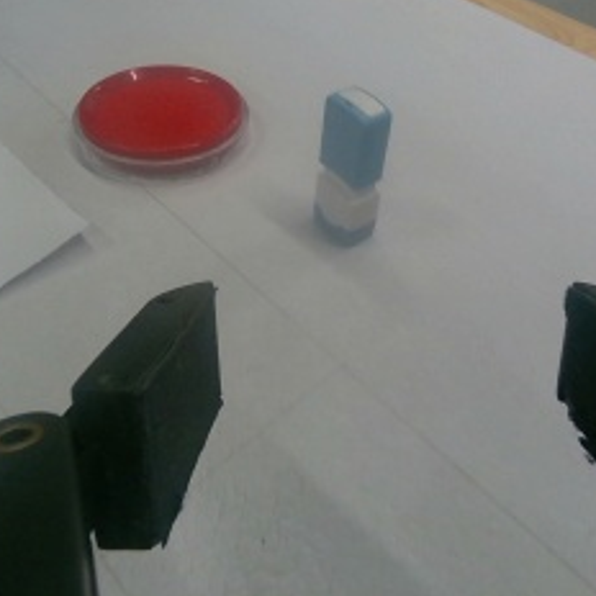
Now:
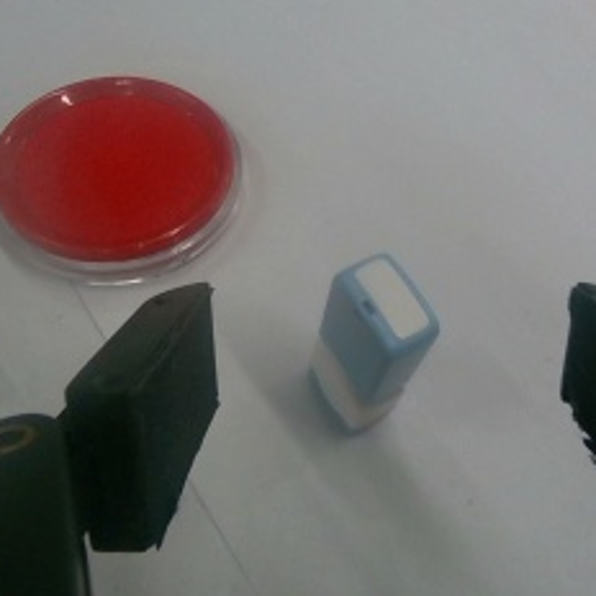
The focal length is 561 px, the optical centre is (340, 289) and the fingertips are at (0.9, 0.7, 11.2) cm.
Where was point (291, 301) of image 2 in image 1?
[296, 182]
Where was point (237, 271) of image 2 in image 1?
[254, 170]
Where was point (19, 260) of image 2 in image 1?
[102, 176]
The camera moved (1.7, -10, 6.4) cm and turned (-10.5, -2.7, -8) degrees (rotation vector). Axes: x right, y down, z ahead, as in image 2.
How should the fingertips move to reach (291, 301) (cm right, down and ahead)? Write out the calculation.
Match in image 1: (296, 182)
Lens distortion: small
Corrected for the turn = (296, 182) rotated by (10.5, 2.7, 8) degrees = (344, 67)
Shift in y = 67 - 301 = -234 px
Pixels from centre = 67 - 289 = -222 px
Depth = (focal length * move down - pixels from centre * move ahead) / shift = (561 * (-10) - (-222) * 6.4) / (-234) = (-5610 - (-1420.8)) / (-234) = -4189.2 / (-234) = 17.9 cm
Right of the camera = (x - centre x) * depth / focal length = (291 - 340) * 17.9 / 561 = -1.6 cm
Down from the camera = (y - centre y) * depth / focal length = (301 - 289) * 17.9 / 561 = 0.4 cm
From the fingertips = (right, down, depth) - fingertips = (-1.6, 0.4, 17.9) - (0.9, 0.7, 11.2) = (-2.5, -0.3, 6.7) cm
Is that point where the fingertips would close? no
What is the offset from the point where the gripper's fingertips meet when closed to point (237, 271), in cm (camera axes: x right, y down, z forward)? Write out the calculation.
Match in image 1: (254, 170)
Lens distortion: small
Corrected for the turn = (254, 170) rotated by (10.5, 2.7, 8) degrees = (302, 48)
Shift in y = 48 - 271 = -223 px
Pixels from centre = 48 - 289 = -241 px
Depth = (focal length * move down - pixels from centre * move ahead) / shift = (561 * (-10) - (-241) * 6.4) / (-223) = (-5610 - (-1542.4)) / (-223) = -4067.6 / (-223) = 18.2 cm
Right of the camera = (x - centre x) * depth / focal length = (237 - 340) * 18.2 / 561 = -3.3 cm
Down from the camera = (y - centre y) * depth / focal length = (271 - 289) * 18.2 / 561 = -0.6 cm
From the fingertips = (right, down, depth) - fingertips = (-3.3, -0.6, 18.2) - (0.9, 0.7, 11.2) = (-4.2, -1.3, 7.0) cm
Is that point where the fingertips would close? no
